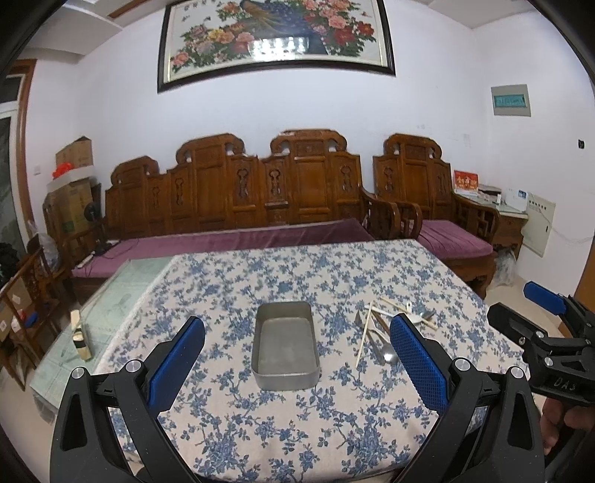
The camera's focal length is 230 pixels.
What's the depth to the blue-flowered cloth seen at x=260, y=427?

Approximately 0.292 meters.

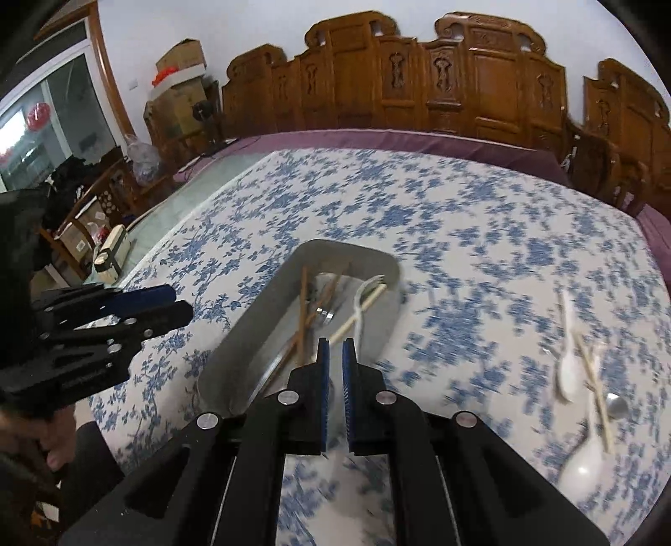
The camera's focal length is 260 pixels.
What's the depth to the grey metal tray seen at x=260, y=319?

Approximately 0.257 meters.

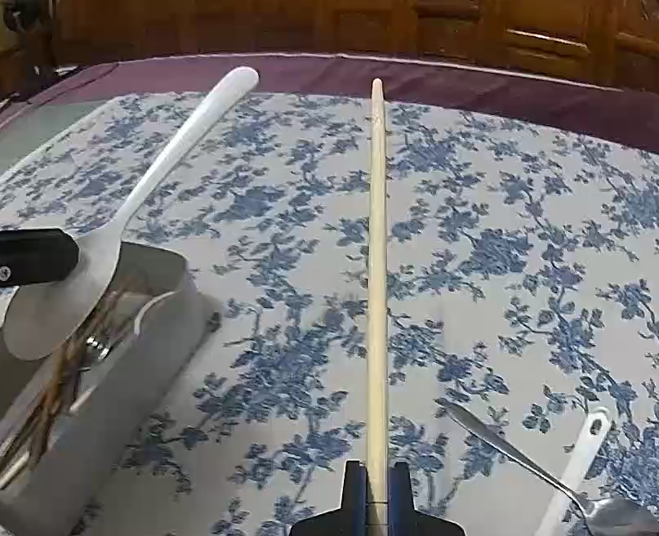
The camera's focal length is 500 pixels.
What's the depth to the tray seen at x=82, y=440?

Approximately 0.243 meters.

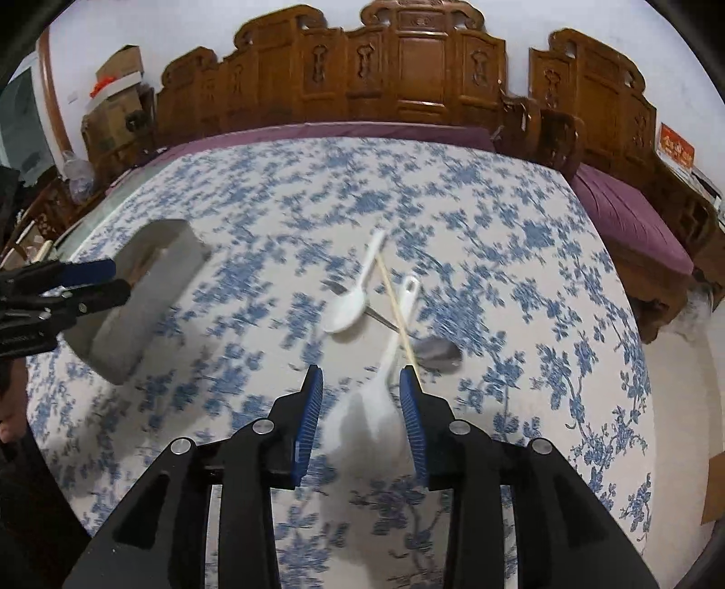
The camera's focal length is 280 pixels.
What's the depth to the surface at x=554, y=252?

Approximately 0.283 meters.

